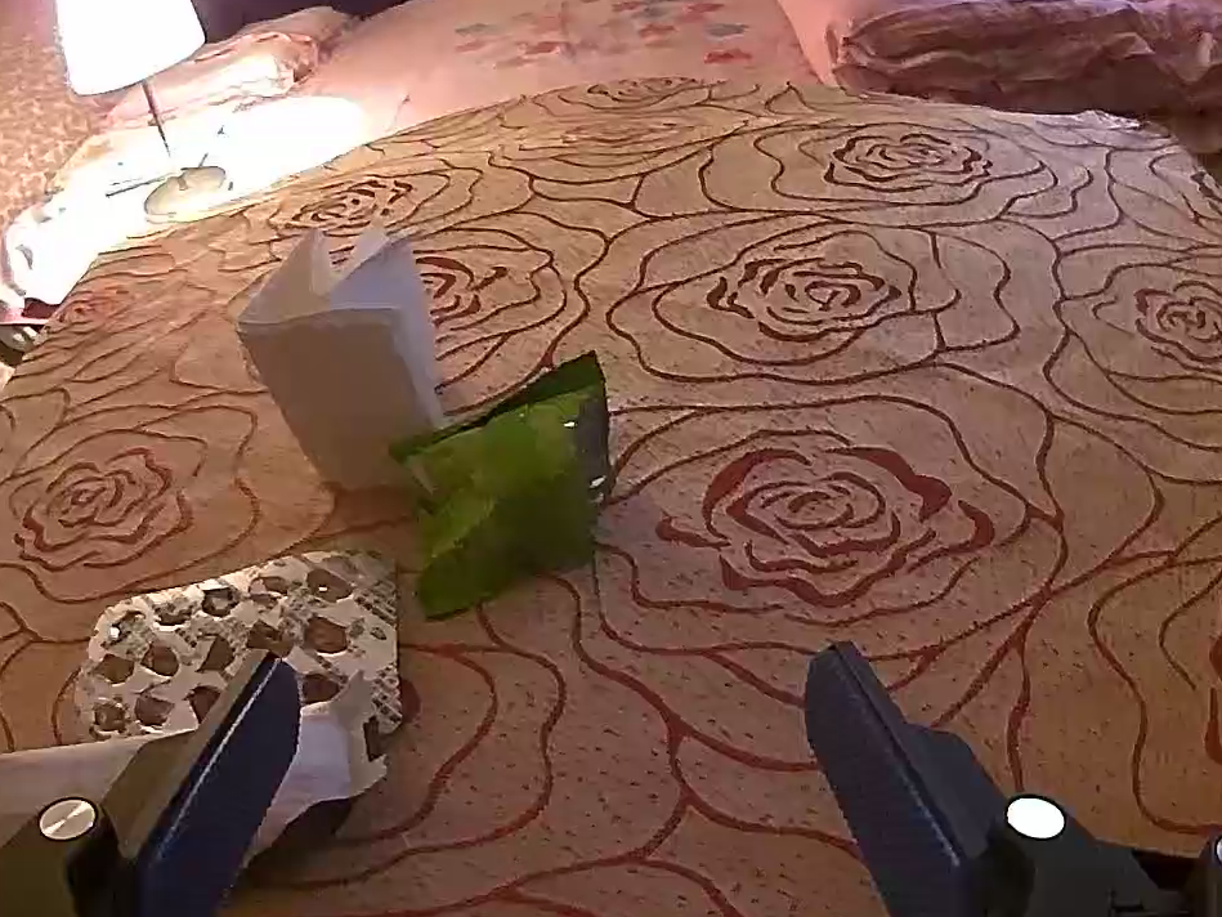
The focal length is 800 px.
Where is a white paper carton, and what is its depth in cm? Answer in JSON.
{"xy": [350, 370], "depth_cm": 19.5}
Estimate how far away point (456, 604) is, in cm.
19.2
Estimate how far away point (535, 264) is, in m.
0.292
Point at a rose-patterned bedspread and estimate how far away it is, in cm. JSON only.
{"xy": [883, 411], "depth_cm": 21.3}
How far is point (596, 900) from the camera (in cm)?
13.9
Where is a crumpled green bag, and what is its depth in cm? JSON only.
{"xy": [513, 492], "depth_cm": 18.5}
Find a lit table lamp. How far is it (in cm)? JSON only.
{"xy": [120, 13], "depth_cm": 66.0}
